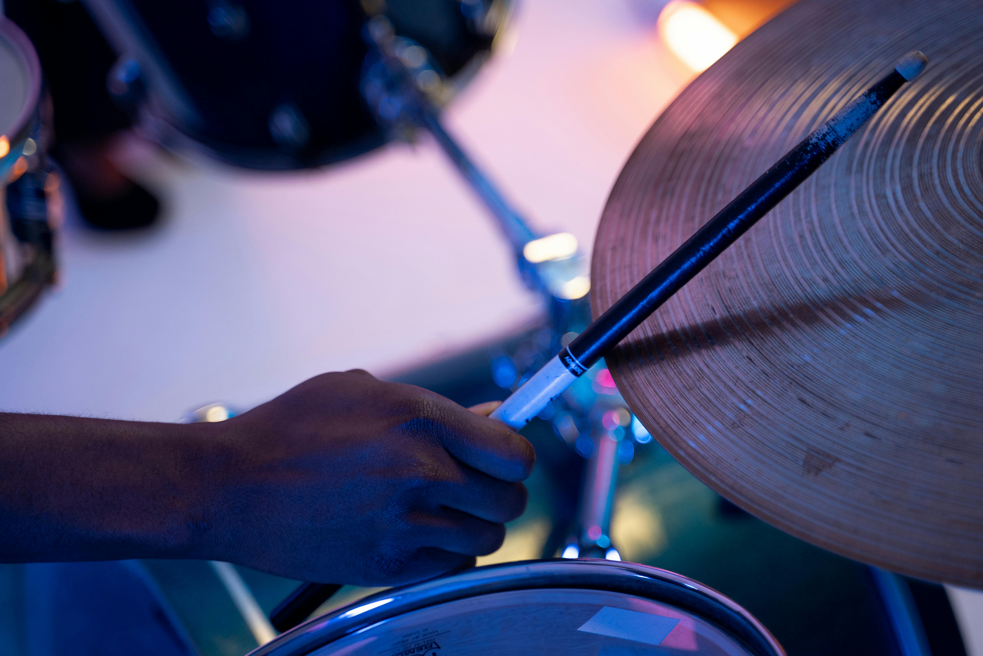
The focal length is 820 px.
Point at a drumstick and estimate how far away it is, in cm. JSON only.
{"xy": [663, 283], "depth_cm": 36.1}
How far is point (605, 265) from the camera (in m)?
0.418
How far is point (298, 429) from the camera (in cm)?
40.3
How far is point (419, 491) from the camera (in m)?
0.383
